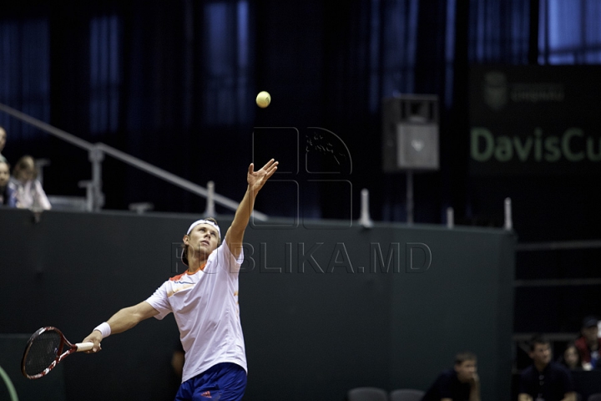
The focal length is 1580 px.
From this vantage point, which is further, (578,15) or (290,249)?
(578,15)

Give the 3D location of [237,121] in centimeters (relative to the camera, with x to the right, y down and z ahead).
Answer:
(-101, -126, 2528)

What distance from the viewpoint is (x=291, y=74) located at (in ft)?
81.6

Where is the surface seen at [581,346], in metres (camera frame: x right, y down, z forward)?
(3.13, 1.62, 17.56)

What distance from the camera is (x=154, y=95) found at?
25.7m

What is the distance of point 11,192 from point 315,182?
10.7 metres

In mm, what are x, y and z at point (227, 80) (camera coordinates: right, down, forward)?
(-1181, -1937, 25500)

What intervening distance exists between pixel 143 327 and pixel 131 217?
97 cm

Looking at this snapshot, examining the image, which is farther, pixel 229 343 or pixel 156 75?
pixel 156 75

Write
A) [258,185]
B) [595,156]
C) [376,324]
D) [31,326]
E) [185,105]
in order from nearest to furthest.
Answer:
[258,185]
[31,326]
[376,324]
[595,156]
[185,105]

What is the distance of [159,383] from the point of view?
45.4 feet

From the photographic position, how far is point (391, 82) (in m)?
24.1

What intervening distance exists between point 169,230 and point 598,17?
11135mm

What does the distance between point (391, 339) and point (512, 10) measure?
943 cm

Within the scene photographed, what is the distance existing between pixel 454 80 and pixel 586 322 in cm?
653

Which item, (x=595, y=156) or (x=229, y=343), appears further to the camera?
(x=595, y=156)

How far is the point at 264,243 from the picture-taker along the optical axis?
1470 cm

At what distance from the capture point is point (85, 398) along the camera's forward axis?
13391 mm

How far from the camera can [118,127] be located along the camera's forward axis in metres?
26.1

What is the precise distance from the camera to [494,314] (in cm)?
1634

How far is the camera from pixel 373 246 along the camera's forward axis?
15367 millimetres

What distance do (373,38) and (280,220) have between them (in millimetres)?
9952

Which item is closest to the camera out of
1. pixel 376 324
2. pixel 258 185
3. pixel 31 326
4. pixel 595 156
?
pixel 258 185
